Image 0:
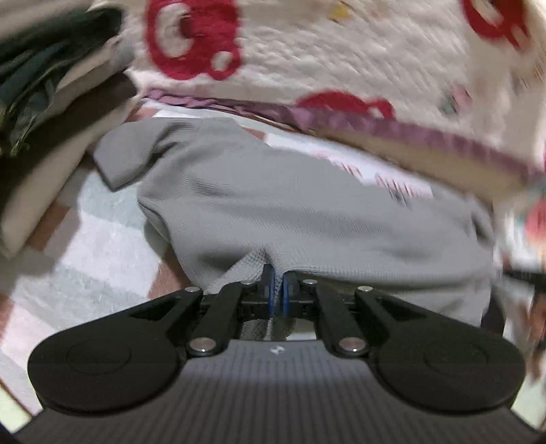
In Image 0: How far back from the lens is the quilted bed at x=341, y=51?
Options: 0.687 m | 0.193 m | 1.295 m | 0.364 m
0.364 m
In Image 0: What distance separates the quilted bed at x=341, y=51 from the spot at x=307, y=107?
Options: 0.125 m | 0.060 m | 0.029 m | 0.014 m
0.125 m
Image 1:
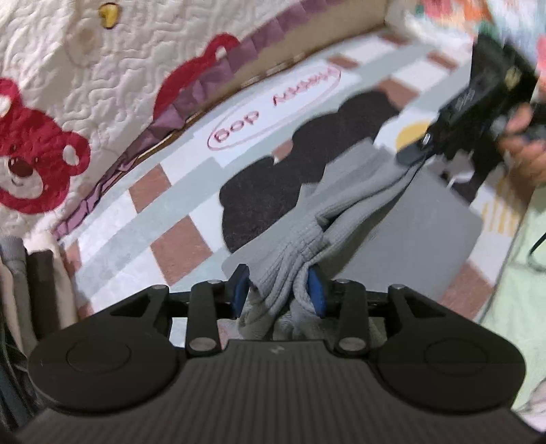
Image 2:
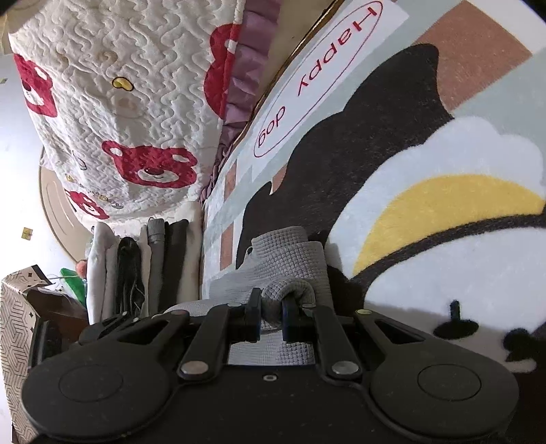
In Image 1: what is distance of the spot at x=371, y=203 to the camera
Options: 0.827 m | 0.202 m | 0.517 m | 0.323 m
0.202 m
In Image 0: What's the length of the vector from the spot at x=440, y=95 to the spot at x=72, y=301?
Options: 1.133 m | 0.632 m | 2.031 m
0.632 m
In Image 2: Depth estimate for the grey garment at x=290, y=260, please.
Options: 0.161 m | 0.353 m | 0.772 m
0.161 m
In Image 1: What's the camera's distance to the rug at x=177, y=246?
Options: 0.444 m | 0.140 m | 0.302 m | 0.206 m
0.302 m
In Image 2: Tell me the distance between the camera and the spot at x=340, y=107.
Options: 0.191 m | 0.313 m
0.191 m
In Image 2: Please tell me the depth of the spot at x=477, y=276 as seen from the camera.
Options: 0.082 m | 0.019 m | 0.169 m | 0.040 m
0.082 m
